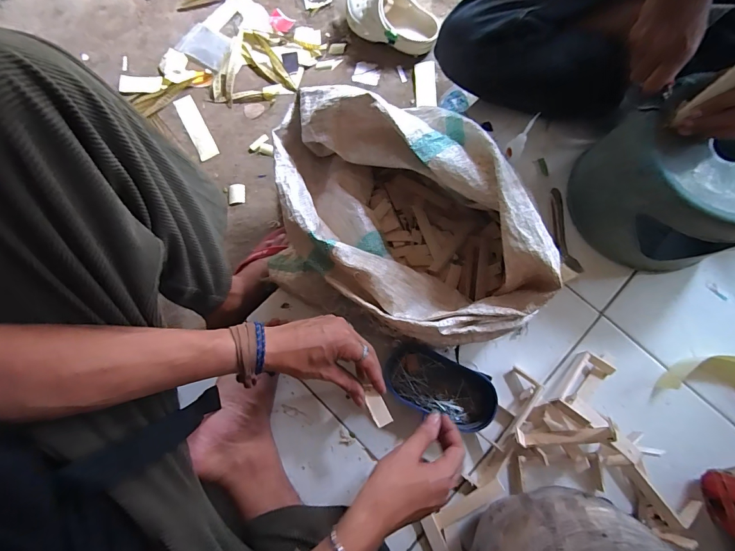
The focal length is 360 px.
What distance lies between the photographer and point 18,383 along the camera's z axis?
28.3 centimetres

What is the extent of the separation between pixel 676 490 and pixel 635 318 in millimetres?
242

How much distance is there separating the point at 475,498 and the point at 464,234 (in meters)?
0.377

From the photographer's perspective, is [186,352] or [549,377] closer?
[186,352]

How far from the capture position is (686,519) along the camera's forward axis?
480mm

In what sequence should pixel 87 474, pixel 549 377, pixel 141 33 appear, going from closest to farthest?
pixel 87 474 < pixel 549 377 < pixel 141 33

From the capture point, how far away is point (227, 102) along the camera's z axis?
2.849 feet

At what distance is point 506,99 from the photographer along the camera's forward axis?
25.34 inches

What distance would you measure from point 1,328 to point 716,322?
88.3cm

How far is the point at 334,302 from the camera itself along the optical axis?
535 mm

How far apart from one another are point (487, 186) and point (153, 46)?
3.070ft

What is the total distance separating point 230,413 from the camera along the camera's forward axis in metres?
0.482

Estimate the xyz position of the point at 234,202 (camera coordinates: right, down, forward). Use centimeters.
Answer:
(-27.9, -15.3, 76.5)

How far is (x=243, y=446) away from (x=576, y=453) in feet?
1.482

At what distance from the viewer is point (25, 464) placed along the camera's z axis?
0.277 metres

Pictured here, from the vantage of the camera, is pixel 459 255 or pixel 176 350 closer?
pixel 176 350

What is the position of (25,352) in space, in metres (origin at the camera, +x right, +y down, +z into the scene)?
(-0.269, 0.060, 0.287)

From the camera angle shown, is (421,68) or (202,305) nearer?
(202,305)

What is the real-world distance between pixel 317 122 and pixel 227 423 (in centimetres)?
43.0

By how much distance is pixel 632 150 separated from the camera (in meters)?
0.493

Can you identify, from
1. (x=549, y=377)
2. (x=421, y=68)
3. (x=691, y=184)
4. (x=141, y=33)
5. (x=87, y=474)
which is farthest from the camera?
(x=141, y=33)

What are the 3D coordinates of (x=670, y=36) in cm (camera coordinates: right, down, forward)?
(36.8, -29.0, 44.3)

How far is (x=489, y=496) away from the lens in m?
0.490
